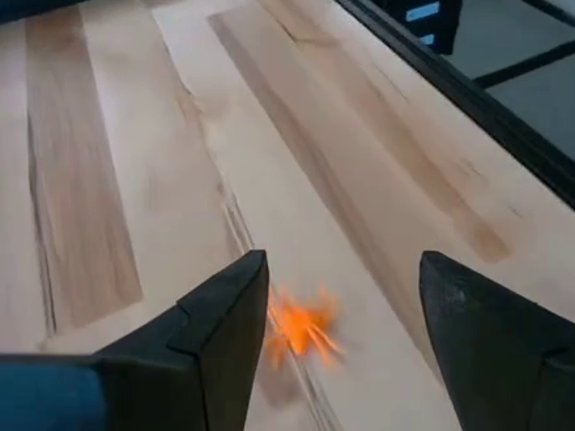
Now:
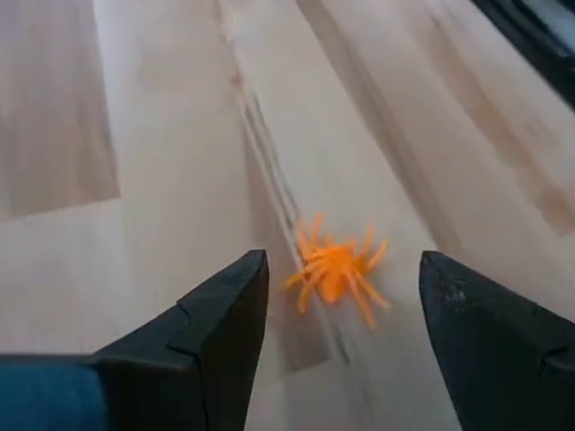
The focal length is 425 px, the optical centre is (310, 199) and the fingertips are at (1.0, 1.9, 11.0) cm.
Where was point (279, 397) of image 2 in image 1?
[266, 430]
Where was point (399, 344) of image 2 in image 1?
[357, 380]
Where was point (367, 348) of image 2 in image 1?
[330, 385]
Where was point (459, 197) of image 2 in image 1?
[401, 249]
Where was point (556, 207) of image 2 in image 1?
[485, 239]
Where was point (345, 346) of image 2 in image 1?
[313, 385]
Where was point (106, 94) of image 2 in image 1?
[126, 220]
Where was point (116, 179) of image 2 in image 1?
[140, 285]
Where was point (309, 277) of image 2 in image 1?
[283, 335]
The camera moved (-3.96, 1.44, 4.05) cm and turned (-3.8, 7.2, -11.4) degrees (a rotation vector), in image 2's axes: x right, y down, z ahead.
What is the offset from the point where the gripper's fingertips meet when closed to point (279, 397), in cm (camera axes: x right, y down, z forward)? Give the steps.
Same point in image 1: (266, 430)
Lens distortion: small
Without the rotation = (266, 430) rotated by (3.8, -7.2, 11.4) degrees = (171, 382)
Disparity in x = 171 − 279 = -108 px
Pixels from centre = 171 − 310 = -139 px
Depth = (focal length × move right − pixels from centre × move ahead) / disparity = (425 × (-3.96) − (-139) × 4.05) / (-108) = (-1683 − (-562.95)) / (-108) = -1120.05 / (-108) = 10.4 cm
Right of the camera = (x − centre x) × depth / focal length = (279 − 310) × 10.4 / 425 = -0.8 cm
Down from the camera = (y − centre y) × depth / focal length = (397 − 199) × 10.4 / 425 = 4.8 cm
Offset = (right, down, depth) − fingertips = (-0.8, 4.8, 10.4) − (1.0, 1.9, 11.0) = (-1.8, 2.9, -0.6) cm
Between the fingers? no
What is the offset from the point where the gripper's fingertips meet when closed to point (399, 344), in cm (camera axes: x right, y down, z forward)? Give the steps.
Same point in image 1: (357, 380)
Lens distortion: small
Without the rotation = (357, 380) rotated by (3.8, -7.2, 11.4) degrees = (270, 348)
Disparity in x = 270 − 399 = -129 px
Pixels from centre = 270 − 310 = -40 px
Depth = (focal length × move right − pixels from centre × move ahead) / disparity = (425 × (-3.96) − (-40) × 4.05) / (-129) = (-1683 − (-162)) / (-129) = -1521 / (-129) = 11.8 cm
Right of the camera = (x − centre x) × depth / focal length = (399 − 310) × 11.8 / 425 = 2.5 cm
Down from the camera = (y − centre y) × depth / focal length = (344 − 199) × 11.8 / 425 = 4.0 cm
Offset = (right, down, depth) − fingertips = (2.5, 4.0, 11.8) − (1.0, 1.9, 11.0) = (1.5, 2.1, 0.8) cm
Between the fingers? no
